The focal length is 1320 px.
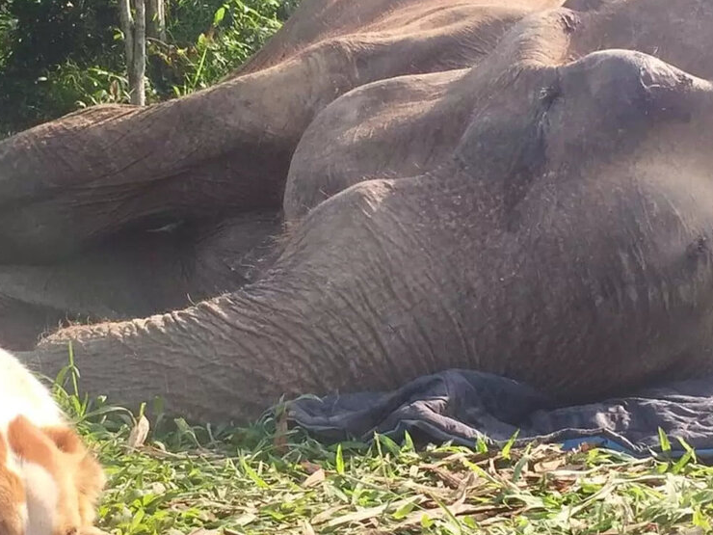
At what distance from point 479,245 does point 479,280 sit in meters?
0.09

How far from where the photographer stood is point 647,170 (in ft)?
10.9

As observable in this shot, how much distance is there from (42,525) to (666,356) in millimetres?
1890

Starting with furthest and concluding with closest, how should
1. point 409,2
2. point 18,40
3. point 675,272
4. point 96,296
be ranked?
point 18,40, point 409,2, point 96,296, point 675,272

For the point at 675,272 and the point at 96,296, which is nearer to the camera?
the point at 675,272

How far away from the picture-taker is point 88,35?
28.0 feet

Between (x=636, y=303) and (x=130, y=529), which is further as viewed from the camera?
(x=636, y=303)

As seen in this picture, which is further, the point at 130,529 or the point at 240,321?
the point at 240,321

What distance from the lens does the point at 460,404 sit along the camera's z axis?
3.13m

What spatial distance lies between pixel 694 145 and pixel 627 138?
0.18 meters

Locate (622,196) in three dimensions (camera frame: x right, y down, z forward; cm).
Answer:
(65, -17, 327)

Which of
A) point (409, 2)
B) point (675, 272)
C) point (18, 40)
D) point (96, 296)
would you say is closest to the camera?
point (675, 272)

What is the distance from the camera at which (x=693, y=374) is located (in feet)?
11.6

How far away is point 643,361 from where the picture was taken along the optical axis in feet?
11.2

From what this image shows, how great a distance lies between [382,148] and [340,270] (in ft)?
2.10

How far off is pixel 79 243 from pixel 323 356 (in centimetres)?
149

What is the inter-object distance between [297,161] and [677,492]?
6.01ft

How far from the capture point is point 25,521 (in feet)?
6.67

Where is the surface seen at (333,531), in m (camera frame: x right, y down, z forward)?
(-0.04, 0.49, 2.42)

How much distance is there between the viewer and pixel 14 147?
436 centimetres

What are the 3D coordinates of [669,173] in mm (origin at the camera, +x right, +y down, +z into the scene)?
(773, -233, 3326)

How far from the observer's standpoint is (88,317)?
4.03 meters

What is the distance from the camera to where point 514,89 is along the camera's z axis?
3528 millimetres
